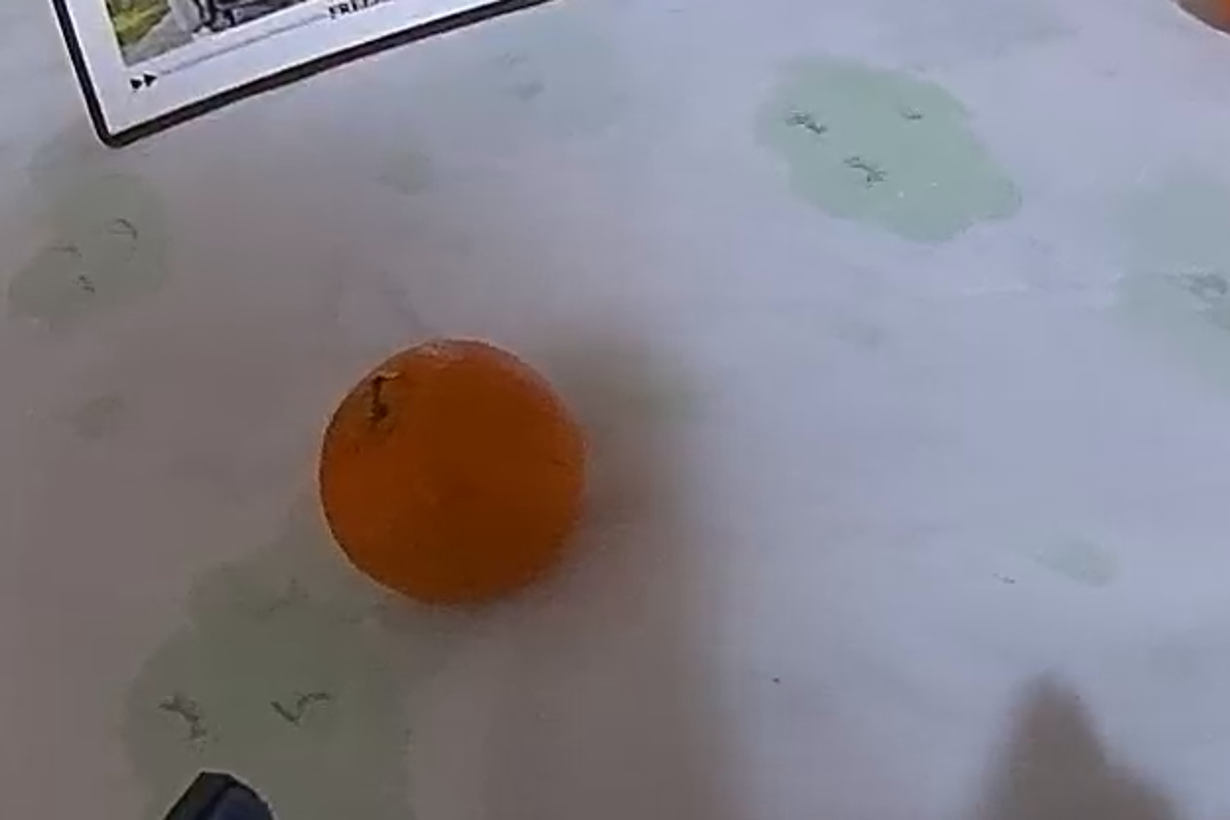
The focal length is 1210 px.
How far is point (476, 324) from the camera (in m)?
0.219
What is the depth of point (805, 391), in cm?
19.9
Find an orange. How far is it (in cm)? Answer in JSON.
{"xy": [450, 472], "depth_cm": 16.0}
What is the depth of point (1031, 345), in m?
0.201
